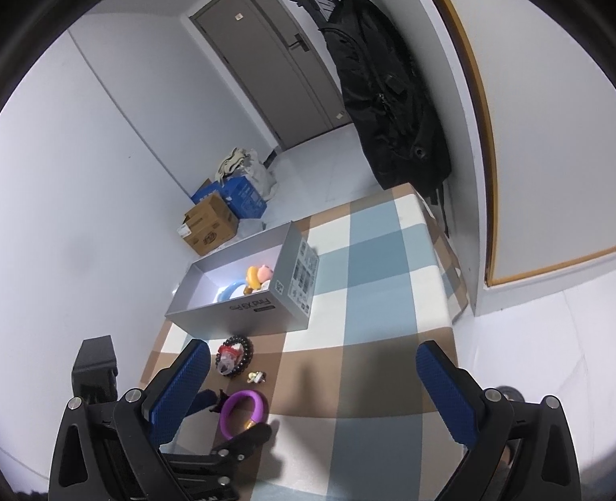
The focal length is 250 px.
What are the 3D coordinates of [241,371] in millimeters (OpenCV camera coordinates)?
(-70, 124, 227)

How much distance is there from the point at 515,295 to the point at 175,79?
7.692 ft

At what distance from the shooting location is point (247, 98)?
7.060ft

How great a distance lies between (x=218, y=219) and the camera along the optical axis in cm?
118.7

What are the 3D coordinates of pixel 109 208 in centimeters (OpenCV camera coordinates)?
(-96.0, -22.7, 89.6)

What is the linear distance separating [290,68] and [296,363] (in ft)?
8.331

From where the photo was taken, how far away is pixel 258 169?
163.3cm

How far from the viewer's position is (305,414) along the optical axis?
6.44 inches

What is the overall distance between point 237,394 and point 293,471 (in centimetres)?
9.2

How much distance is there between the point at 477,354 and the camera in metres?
0.451

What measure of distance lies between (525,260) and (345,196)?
0.967m

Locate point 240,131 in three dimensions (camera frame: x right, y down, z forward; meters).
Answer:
(-0.638, -1.132, 2.074)

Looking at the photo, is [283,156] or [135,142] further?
[283,156]

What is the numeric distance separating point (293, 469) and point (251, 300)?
14.7cm

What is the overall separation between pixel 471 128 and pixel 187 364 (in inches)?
14.23

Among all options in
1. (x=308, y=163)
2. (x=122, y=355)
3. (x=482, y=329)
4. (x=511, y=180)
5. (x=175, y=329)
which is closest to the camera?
(x=511, y=180)

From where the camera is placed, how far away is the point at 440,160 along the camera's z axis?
0.405 metres

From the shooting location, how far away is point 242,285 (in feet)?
1.115

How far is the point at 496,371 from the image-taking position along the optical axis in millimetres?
396

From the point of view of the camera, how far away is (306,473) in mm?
124

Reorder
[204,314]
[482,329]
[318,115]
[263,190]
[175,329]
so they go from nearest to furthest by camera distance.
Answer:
[204,314] → [175,329] → [482,329] → [263,190] → [318,115]

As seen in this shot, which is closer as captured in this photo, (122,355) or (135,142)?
(122,355)

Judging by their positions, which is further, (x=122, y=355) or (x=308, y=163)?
(x=308, y=163)
